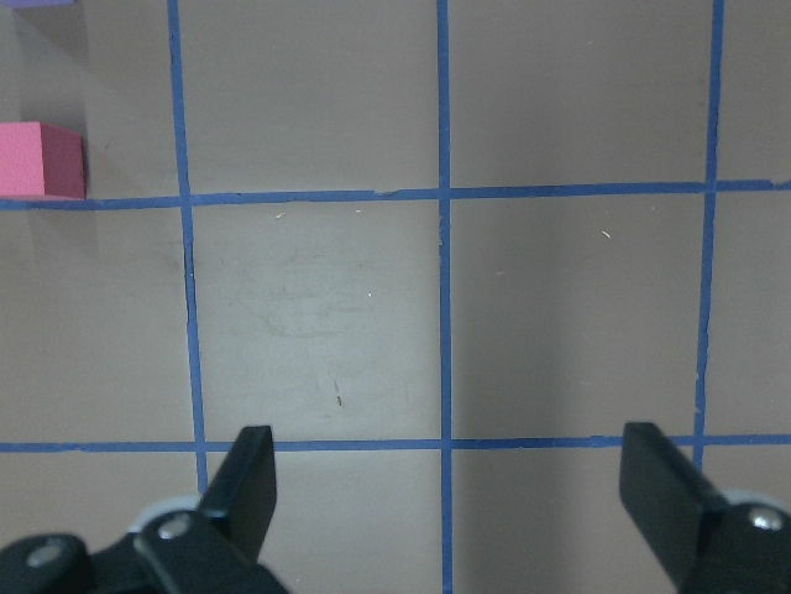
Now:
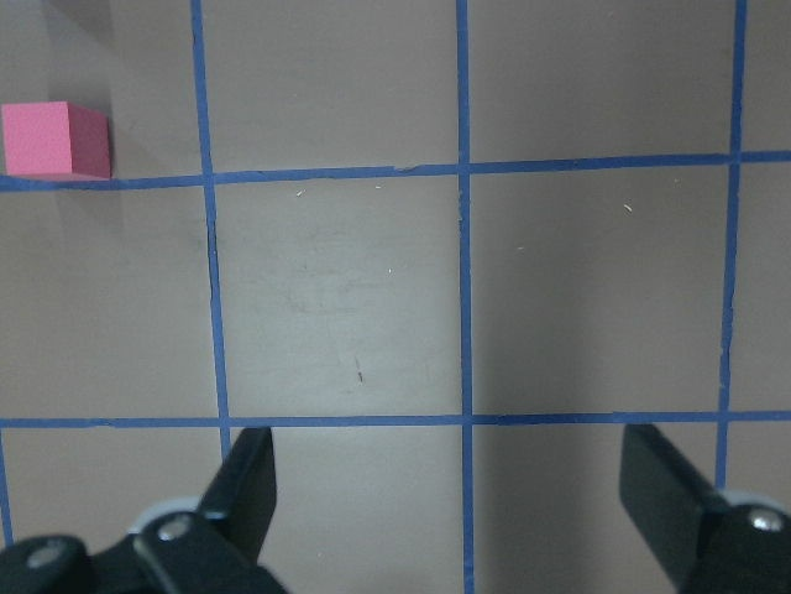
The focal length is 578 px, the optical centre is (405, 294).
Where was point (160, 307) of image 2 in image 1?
[134, 330]
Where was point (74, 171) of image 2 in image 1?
[47, 192]
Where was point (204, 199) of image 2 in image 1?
[181, 221]
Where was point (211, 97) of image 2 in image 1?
[190, 117]
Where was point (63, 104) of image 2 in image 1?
[36, 124]
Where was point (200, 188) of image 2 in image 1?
[177, 210]
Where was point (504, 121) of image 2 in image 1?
[485, 147]
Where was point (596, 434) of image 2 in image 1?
[574, 458]
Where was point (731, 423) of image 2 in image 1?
[706, 447]
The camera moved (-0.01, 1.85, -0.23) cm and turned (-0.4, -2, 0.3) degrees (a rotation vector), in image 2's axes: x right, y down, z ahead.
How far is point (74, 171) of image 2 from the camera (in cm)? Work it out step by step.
In image 1: (47, 192)
Lens distortion: small
Corrected for the turn = (47, 192) rotated by (0.4, 2, -0.3) degrees = (73, 192)
Shift in y = 192 − 171 = 21 px
Pixels from centre = 192 − 294 = -102 px
Depth = (focal length × move down − pixels from centre × move ahead) ÷ shift = (578 × 1.85 − (-102) × (-0.23)) ÷ 21 = (1069.3 − 23.46) ÷ 21 = 1045.84 ÷ 21 = 49.8 cm
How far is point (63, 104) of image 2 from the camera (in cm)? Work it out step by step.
In image 1: (36, 124)
Lens distortion: small
Corrected for the turn = (36, 124) rotated by (0.4, 2, -0.3) degrees = (62, 125)
Shift in y = 125 − 104 = 21 px
Pixels from centre = 125 − 294 = -169 px
Depth = (focal length × move down − pixels from centre × move ahead) ÷ shift = (578 × 1.85 − (-169) × (-0.23)) ÷ 21 = (1069.3 − 38.87) ÷ 21 = 1030.43 ÷ 21 = 49.1 cm
